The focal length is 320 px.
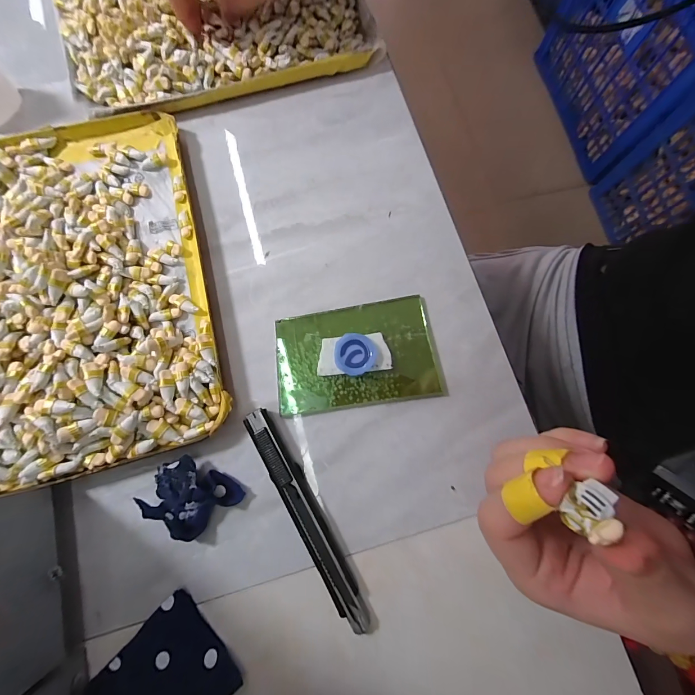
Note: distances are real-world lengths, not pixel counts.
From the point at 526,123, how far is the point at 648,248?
1.022 m

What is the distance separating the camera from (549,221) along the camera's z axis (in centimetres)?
113.0

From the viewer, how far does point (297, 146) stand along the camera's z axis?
0.253 meters

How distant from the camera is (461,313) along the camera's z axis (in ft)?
0.729

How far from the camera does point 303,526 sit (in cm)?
18.7

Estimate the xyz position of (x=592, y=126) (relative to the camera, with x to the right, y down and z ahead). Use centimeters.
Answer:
(80.1, -72.2, 105.1)

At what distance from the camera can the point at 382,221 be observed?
0.789 ft

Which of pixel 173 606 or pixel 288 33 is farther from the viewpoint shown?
pixel 288 33

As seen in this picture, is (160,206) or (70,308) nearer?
(70,308)

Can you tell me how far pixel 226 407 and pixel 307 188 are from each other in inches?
6.74

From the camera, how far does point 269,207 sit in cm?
24.2

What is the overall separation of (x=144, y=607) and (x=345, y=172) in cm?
31.2

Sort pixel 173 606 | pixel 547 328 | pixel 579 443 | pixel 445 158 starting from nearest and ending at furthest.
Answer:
pixel 579 443 < pixel 173 606 < pixel 547 328 < pixel 445 158

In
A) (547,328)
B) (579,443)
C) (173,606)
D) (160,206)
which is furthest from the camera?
(547,328)

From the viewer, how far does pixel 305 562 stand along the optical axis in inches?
7.41

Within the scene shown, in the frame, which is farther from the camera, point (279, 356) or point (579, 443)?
point (279, 356)

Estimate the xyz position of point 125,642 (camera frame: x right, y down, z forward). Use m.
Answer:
(-0.122, 0.161, 0.176)

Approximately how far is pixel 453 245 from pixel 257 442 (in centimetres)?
19.0

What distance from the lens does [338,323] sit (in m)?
0.218

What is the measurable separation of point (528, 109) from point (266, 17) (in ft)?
3.897

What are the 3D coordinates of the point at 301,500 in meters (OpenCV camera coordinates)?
(-0.027, 0.091, 0.190)

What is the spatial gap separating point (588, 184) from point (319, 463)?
1.365m

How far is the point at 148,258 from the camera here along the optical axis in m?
0.223
